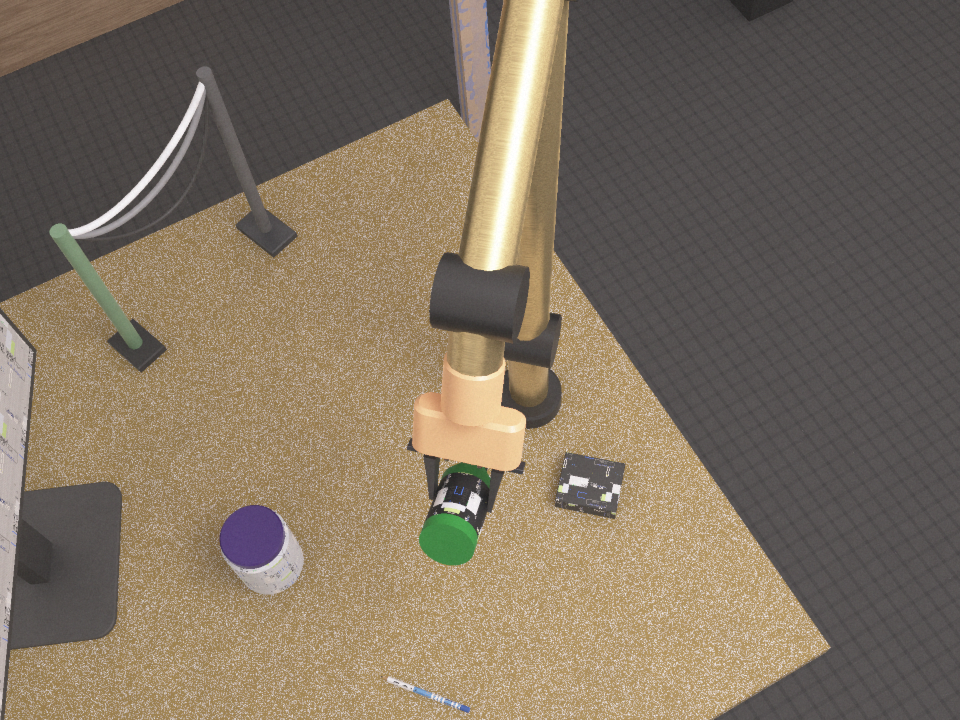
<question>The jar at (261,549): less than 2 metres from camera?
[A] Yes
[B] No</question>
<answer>[A]</answer>
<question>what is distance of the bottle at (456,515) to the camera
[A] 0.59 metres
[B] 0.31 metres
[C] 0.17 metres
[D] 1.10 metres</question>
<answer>[D]</answer>
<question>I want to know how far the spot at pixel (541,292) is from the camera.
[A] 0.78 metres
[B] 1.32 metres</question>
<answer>[B]</answer>
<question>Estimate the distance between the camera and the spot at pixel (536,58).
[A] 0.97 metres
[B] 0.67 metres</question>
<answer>[A]</answer>
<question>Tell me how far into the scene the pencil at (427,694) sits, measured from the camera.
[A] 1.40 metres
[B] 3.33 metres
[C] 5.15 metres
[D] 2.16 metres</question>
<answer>[A]</answer>
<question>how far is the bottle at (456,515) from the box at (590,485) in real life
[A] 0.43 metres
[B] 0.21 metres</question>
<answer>[A]</answer>
